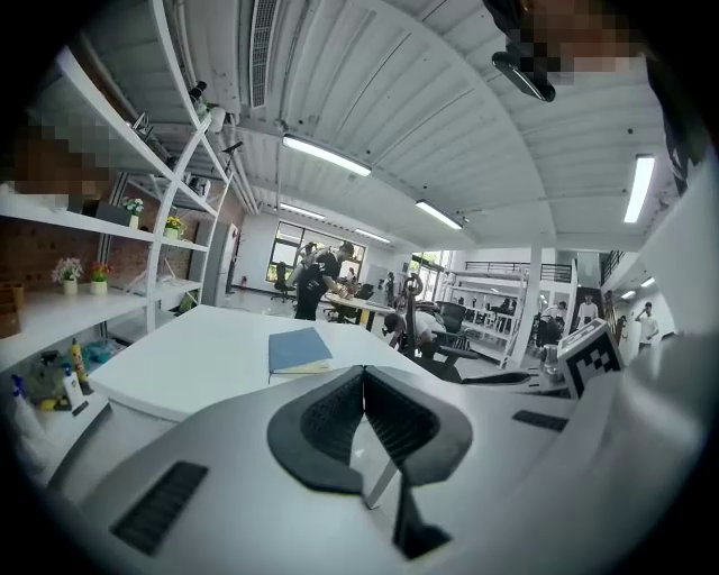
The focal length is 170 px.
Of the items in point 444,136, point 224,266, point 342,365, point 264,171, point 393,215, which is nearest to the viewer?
point 342,365

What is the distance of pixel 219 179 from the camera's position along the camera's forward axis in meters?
1.436

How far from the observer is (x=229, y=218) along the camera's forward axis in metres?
3.375

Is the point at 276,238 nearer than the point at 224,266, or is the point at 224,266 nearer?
the point at 224,266

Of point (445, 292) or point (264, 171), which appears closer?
point (264, 171)

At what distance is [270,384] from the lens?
0.947 ft

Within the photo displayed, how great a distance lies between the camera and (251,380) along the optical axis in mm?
281

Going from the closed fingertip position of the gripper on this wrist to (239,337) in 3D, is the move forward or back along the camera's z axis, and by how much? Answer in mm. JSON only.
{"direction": "forward", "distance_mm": 332}

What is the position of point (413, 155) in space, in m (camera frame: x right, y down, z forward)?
(0.730, -1.827, 1.972)

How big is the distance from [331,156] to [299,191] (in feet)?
7.136

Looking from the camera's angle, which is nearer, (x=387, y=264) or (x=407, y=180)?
(x=407, y=180)

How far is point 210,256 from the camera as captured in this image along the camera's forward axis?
213.2 centimetres

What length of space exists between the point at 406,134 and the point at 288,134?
1398 millimetres

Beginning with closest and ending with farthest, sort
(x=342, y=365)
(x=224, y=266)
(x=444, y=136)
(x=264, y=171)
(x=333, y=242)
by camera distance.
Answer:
(x=342, y=365) < (x=444, y=136) < (x=224, y=266) < (x=264, y=171) < (x=333, y=242)

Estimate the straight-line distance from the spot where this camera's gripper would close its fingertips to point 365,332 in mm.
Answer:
736

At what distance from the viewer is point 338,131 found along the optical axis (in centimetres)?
177.7

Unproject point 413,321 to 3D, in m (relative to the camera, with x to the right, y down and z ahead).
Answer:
(0.354, 0.240, 1.107)

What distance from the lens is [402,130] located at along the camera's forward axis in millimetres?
1601

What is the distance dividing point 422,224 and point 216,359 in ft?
14.999

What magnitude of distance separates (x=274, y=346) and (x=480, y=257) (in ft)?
19.101

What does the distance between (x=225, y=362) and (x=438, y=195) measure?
3535 mm

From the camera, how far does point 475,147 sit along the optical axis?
1493mm

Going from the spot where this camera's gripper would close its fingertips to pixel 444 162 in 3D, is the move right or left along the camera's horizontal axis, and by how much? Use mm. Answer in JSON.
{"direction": "right", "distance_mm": 1151}

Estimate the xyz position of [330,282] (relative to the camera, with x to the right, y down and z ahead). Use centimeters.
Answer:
(-39.8, -5.0, 217.9)

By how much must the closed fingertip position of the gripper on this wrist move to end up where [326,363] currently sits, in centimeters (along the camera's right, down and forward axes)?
(-10.4, 15.8, 32.8)

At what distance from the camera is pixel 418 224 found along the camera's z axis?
4.151 meters

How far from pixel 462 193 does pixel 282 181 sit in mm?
3640
